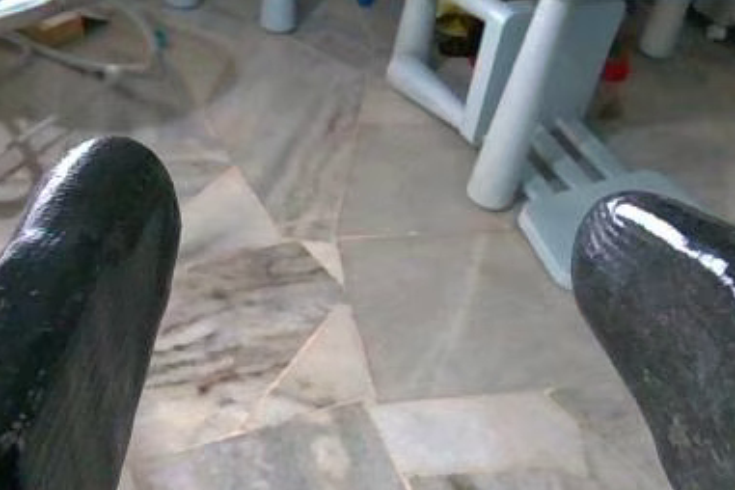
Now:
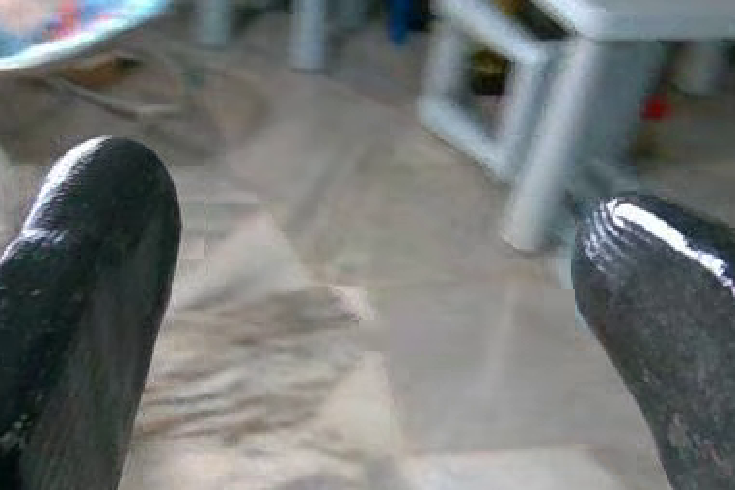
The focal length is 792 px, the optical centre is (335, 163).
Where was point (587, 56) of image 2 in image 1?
[556, 18]
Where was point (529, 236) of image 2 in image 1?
[495, 193]
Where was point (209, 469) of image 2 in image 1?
[182, 417]
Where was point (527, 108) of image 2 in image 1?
[495, 69]
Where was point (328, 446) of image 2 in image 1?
[300, 394]
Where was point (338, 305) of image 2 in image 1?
[308, 260]
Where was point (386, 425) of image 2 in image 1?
[357, 374]
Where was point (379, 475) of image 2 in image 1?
[349, 421]
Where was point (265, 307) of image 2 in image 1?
[236, 262]
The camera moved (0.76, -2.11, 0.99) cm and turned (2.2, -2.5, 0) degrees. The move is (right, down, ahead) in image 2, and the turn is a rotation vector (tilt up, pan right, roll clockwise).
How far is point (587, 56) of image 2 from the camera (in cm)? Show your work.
Match in image 1: (556, 18)
Lens distortion: small
With the camera's turn undone = (556, 18) rotated by (-2.2, 2.5, 0) degrees = (592, 48)
Parallax in y = 48 - 56 = -8 px, too small to triangulate
Estimated depth ≈ 114.8 cm
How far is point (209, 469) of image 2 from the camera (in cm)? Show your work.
Match in image 1: (182, 417)
Lens distortion: small
With the camera's turn undone = (182, 417) rotated by (-2.2, 2.5, 0) degrees = (216, 449)
Parallax in y = 449 - 469 = -20 px
Pixels from centre = 449 - 163 = 286 px
Depth = (focal length * move down - pixels from centre * move ahead) / parallax = (792 * (-2.11) - 286 * 0.99) / (-20) = (-1671.12 - 283.14) / (-20) = -1954.26 / (-20) = 97.7 cm
